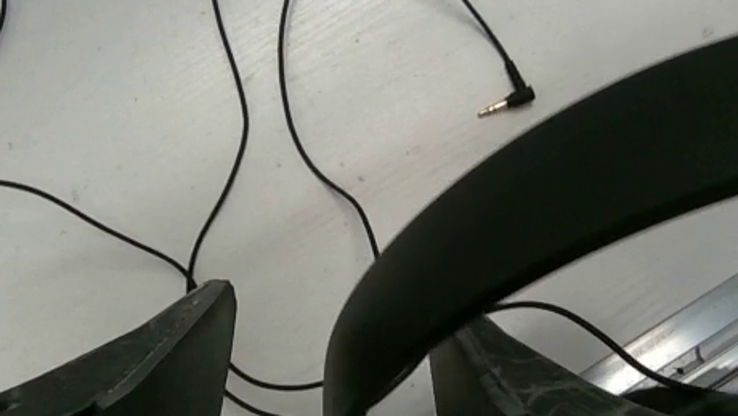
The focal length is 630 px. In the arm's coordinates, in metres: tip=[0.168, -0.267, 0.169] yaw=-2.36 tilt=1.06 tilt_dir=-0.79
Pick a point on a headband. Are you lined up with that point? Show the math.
Headband: pixel (571, 172)
Spot straight below the gripper: (342, 318)
Error right in the image ≈ 0.034 m
Error up in the image ≈ 0.010 m
Image right, in the arm's axes = (cos(yaw), sin(yaw)) = (cos(-2.36), sin(-2.36)) = (-0.710, -0.704)
Image up, in the arm's axes = (-sin(yaw), cos(yaw)) = (0.704, -0.710)
Move = error right * image right + error up * image up = 0.034 * (-0.710, -0.704) + 0.010 * (0.704, -0.710) = (-0.017, -0.031) m
Goal = tip + move = (0.168, -0.267) + (-0.017, -0.031) = (0.151, -0.298) m
Distance to move = sqrt((-0.017)^2 + (-0.031)^2) = 0.035 m
Lined up (within 0.02 m)? 0.035 >= 0.02, so no
